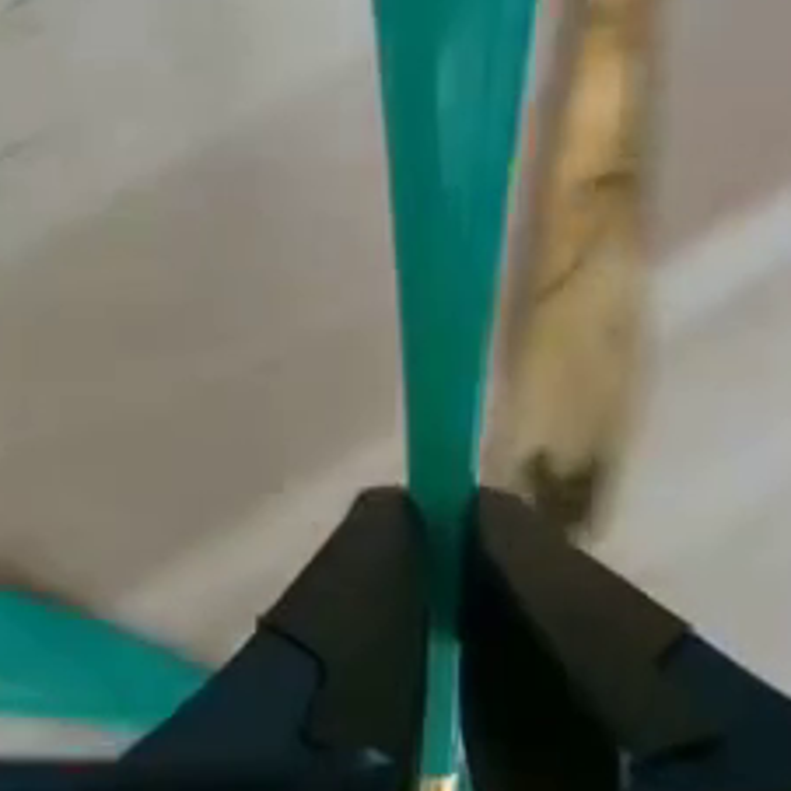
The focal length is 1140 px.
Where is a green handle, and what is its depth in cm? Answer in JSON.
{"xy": [15, 656], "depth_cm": 15.0}
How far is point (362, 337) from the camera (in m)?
0.155
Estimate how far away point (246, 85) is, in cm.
14.3
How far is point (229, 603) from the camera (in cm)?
15.8
